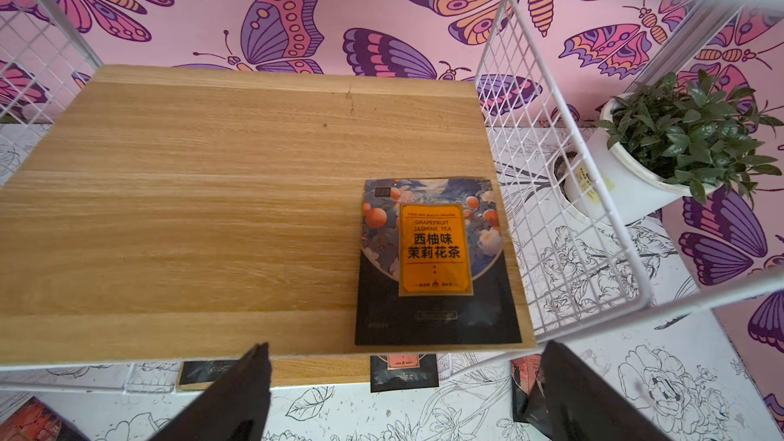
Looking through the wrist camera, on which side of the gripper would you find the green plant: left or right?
right
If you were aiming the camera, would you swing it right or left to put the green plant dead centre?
right
